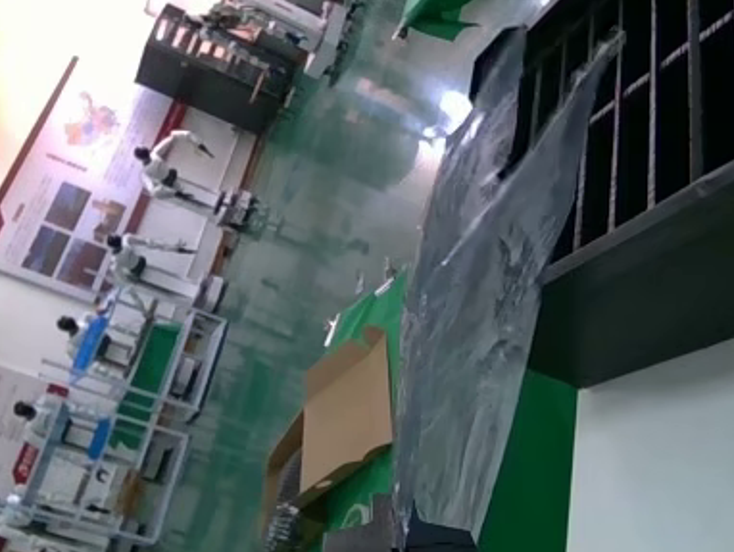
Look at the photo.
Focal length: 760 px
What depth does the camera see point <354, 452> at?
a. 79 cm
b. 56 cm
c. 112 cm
c. 112 cm
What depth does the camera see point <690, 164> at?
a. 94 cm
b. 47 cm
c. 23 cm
b. 47 cm
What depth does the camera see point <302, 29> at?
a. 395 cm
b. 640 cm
b. 640 cm
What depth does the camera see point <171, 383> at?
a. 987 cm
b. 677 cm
b. 677 cm
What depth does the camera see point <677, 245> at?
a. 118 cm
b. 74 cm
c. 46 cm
c. 46 cm
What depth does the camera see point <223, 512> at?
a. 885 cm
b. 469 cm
b. 469 cm
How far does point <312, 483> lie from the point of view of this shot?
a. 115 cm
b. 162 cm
a. 115 cm
